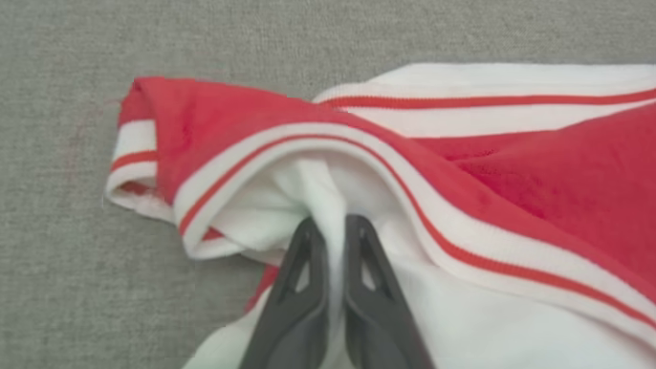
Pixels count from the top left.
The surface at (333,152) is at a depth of 11 cm.
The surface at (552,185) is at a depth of 11 cm.
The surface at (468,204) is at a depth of 11 cm.
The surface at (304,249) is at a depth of 9 cm.
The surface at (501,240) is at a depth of 10 cm.
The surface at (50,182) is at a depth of 13 cm.
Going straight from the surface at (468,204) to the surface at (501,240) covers 1 cm.
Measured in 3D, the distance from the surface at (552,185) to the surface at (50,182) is 14 cm.
